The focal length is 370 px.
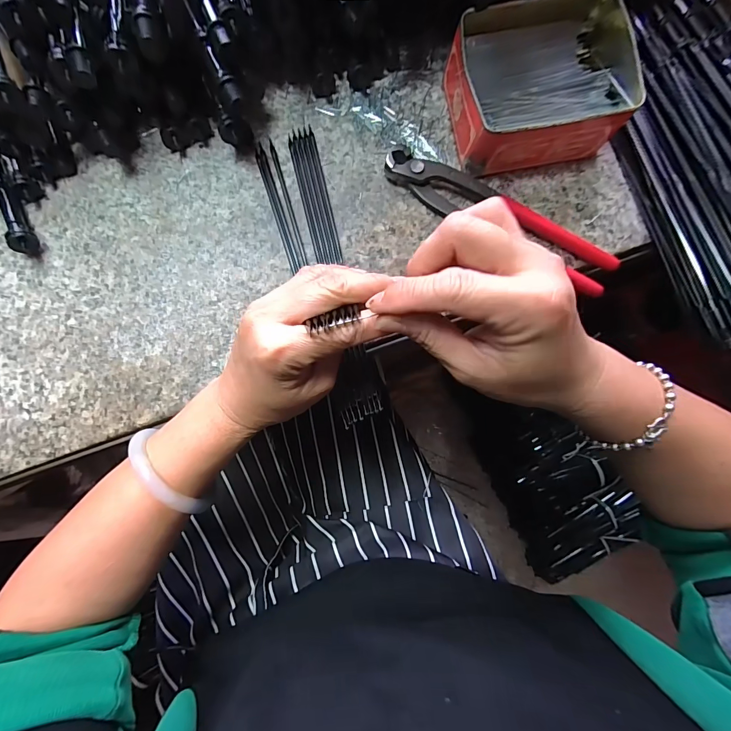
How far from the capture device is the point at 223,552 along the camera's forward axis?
1.223 feet

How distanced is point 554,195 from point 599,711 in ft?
1.135

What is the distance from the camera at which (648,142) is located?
1.073 feet

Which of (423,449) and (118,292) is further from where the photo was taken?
(423,449)

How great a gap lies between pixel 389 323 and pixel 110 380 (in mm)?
235

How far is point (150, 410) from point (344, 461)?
8.56 inches

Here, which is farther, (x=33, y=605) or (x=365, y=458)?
(x=365, y=458)

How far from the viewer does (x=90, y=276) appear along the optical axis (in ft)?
0.945

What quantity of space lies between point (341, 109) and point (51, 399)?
335 millimetres

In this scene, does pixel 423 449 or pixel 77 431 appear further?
pixel 423 449

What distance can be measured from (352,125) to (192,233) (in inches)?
6.33

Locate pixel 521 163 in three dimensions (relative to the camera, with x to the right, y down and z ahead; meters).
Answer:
(0.123, -0.160, 0.317)

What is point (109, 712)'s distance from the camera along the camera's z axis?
0.182 metres

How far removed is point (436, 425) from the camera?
3.477 feet

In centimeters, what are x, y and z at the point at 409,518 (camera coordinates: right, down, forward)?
(4.8, 17.4, 40.6)

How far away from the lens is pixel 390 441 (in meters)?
0.440

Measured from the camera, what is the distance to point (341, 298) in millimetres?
194

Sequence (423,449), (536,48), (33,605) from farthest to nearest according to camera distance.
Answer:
(423,449)
(536,48)
(33,605)

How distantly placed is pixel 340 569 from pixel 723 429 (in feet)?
1.000

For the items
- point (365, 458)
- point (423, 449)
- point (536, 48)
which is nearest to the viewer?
point (536, 48)

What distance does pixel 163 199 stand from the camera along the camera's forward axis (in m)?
0.301

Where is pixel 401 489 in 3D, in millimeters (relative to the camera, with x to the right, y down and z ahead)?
(40, 144, 417)

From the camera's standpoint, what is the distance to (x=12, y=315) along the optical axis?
27.9cm
